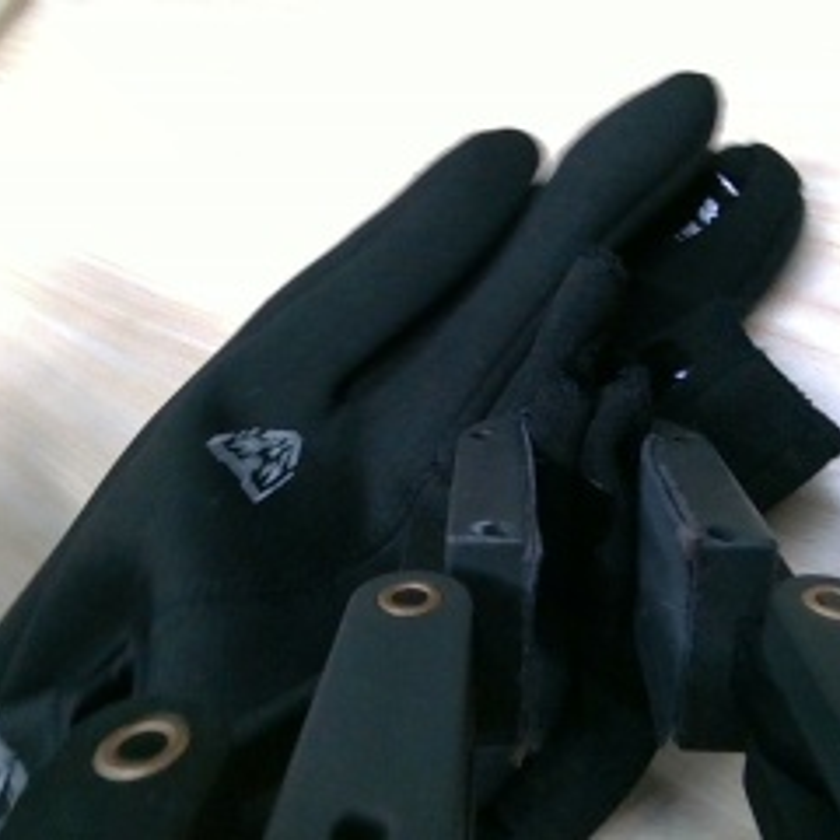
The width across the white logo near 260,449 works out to 1 cm.
